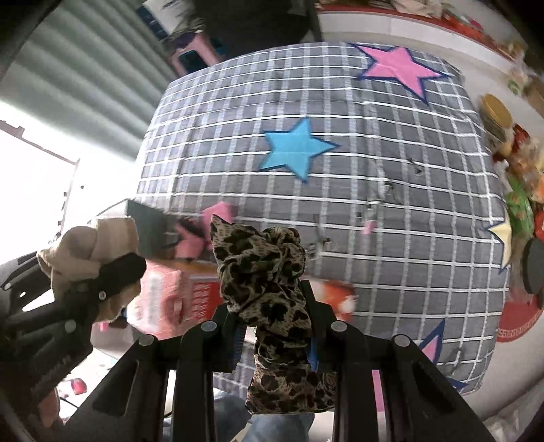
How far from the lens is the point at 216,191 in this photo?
1.152ft

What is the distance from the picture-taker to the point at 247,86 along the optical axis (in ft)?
1.250

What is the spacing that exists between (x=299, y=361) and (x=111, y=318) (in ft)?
0.383

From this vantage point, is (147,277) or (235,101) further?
(235,101)

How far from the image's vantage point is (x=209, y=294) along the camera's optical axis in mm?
218

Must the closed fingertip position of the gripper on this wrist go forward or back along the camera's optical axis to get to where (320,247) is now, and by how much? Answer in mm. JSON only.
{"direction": "forward", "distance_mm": 158}

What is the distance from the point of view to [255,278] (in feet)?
0.261

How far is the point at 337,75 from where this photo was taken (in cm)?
32.5

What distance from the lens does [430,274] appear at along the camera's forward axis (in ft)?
0.767

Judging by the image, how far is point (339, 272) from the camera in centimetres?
27.4

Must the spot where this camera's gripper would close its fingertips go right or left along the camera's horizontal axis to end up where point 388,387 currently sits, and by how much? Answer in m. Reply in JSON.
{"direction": "right", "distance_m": 0.039}

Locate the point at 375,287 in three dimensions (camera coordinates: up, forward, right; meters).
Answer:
(-0.075, 0.256, 0.138)

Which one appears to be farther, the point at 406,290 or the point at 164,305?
the point at 406,290

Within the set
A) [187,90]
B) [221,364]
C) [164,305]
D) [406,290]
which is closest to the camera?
[221,364]

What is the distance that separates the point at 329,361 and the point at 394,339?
0.027 meters

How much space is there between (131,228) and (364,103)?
393 millimetres

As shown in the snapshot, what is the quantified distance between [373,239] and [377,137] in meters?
0.169

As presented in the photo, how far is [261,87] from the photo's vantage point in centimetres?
36.9

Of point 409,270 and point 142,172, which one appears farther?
point 142,172

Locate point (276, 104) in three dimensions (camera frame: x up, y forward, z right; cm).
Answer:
(24.3, 34.7, 0.3)

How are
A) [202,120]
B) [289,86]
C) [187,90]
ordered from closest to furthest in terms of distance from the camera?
[289,86]
[202,120]
[187,90]

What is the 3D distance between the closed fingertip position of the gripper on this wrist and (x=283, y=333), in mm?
54

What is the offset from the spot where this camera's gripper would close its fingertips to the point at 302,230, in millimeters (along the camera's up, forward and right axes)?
(40, 169, 38)

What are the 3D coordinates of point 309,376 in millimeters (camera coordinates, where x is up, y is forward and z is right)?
(-70, 84, 17)

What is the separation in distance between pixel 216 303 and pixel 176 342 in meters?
0.167

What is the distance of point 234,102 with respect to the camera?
1.255 feet

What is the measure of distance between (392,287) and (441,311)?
0.319ft
